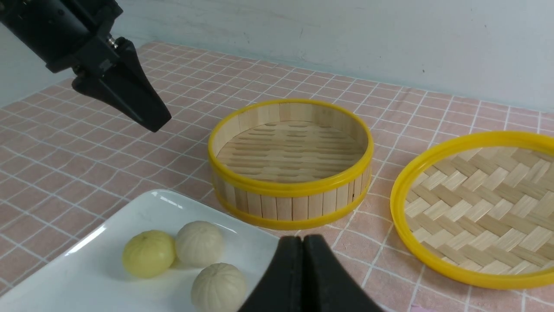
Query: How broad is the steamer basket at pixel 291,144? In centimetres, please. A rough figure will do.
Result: The steamer basket at pixel 291,144 has a width of 20 centimetres.
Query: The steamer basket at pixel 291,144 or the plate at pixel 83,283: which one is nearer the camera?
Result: Between the steamer basket at pixel 291,144 and the plate at pixel 83,283, the one that comes first in depth is the plate.
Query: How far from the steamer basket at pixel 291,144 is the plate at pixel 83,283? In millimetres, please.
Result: The plate at pixel 83,283 and the steamer basket at pixel 291,144 sit about 321 millimetres from each other.
